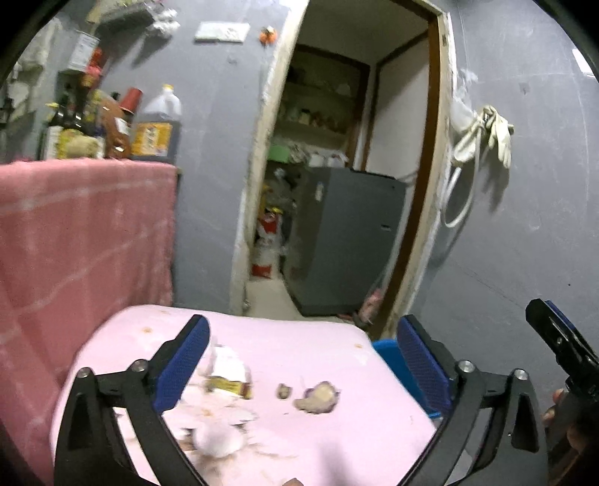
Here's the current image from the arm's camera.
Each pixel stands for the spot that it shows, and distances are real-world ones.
As the crow flies, the spot at (x=239, y=348) to the spot at (x=202, y=426) is 148 mm.
Along the camera's viewing axis, the spot at (x=255, y=247) is 1647 mm out.
The distance between the lens and the spot at (x=202, y=426) is 167 mm.
The spot at (x=283, y=154) and the spot at (x=314, y=248) sit about 938 mm from each other.
